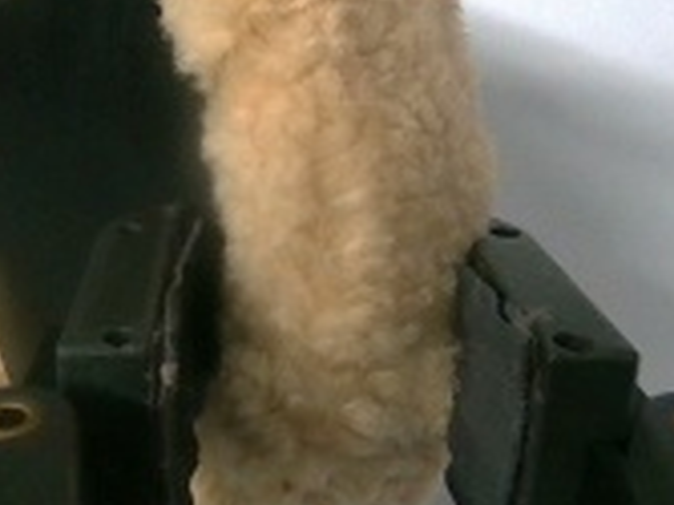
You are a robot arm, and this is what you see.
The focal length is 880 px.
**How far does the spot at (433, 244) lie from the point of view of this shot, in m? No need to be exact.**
approximately 0.09 metres

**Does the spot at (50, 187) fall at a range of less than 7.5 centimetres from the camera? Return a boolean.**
false

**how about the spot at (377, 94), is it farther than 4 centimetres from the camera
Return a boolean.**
true

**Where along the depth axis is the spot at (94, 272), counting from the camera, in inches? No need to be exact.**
approximately 3 inches

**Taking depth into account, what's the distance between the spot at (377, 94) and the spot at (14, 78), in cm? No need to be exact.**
approximately 10 centimetres

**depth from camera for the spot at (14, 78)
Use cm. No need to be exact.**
approximately 16 centimetres

